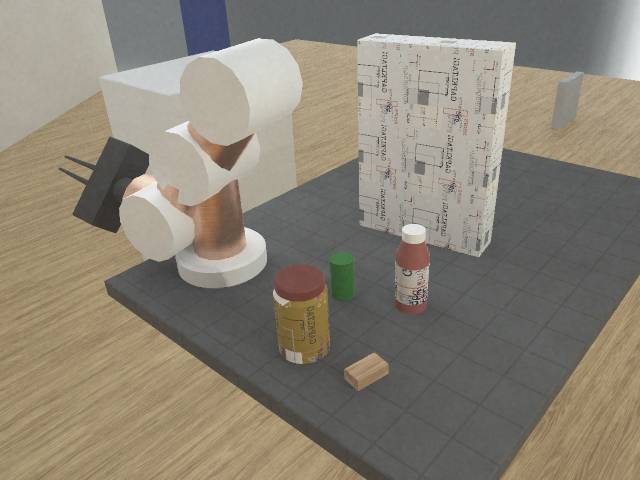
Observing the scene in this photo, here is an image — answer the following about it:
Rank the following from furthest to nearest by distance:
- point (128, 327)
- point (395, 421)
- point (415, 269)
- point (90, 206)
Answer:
point (128, 327)
point (90, 206)
point (415, 269)
point (395, 421)

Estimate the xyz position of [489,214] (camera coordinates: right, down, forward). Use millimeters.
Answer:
(264, -40, 852)

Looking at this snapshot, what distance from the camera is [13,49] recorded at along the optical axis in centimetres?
375.6

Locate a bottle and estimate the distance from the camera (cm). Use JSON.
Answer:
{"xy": [412, 270], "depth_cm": 71.2}

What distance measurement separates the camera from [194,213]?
79.5 centimetres

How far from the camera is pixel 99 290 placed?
216.5 centimetres

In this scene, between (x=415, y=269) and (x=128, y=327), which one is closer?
(x=415, y=269)

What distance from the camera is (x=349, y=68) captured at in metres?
5.235

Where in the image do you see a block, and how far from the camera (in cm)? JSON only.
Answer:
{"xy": [366, 371], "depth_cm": 63.3}

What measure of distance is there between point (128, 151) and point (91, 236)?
184.3 cm

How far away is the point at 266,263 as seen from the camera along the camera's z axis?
2.879 feet

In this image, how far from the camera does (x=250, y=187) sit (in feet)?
6.764

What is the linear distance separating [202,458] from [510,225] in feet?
3.342

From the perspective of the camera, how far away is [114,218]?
90.4cm

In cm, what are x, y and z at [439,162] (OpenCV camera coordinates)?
(18.1, -11.7, 82.8)

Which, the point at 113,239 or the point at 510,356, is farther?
the point at 113,239

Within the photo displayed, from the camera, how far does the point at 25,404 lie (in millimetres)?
1653

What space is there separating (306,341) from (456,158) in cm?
36.3

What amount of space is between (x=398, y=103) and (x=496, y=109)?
0.147 meters
